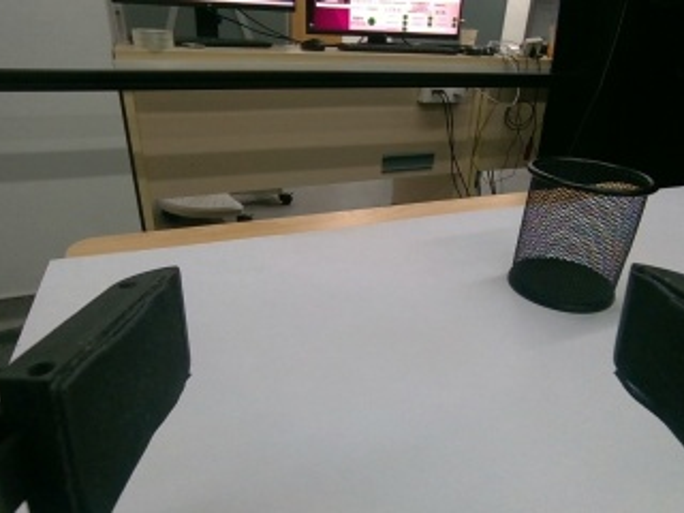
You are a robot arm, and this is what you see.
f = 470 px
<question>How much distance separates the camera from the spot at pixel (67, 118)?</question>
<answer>1.22m.</answer>
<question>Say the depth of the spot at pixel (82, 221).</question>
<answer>1.33m.</answer>
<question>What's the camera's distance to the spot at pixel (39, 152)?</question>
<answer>1.23m.</answer>
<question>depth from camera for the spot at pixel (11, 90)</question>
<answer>0.90m.</answer>
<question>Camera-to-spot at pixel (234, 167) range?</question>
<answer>1.48m.</answer>
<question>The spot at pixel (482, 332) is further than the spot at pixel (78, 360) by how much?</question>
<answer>0.26m.</answer>
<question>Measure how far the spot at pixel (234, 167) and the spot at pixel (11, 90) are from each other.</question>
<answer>0.65m.</answer>
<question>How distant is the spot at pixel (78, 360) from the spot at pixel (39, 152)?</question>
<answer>1.42m.</answer>
